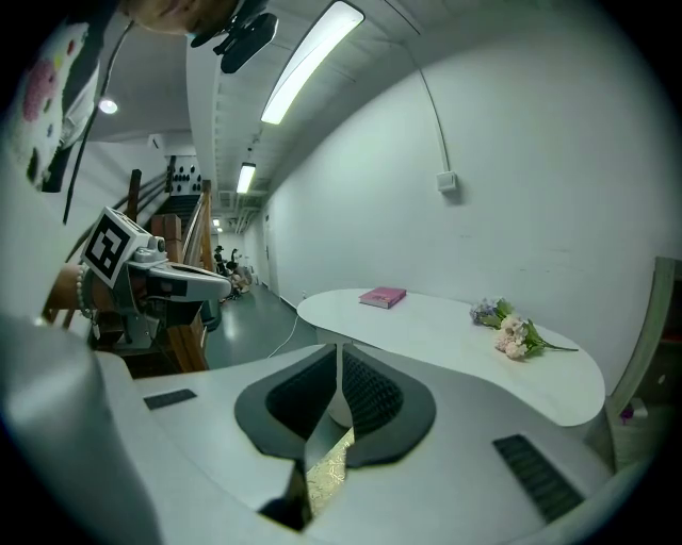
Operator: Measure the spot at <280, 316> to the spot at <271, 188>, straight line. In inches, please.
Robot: About 107 in.
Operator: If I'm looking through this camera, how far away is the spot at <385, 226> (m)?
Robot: About 1.00 m.
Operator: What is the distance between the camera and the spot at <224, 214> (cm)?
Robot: About 419 cm.
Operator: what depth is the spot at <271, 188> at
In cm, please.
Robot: About 319 cm.
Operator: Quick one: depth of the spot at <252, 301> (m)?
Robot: About 3.35 m.
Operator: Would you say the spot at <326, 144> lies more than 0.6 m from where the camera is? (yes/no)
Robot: Yes.
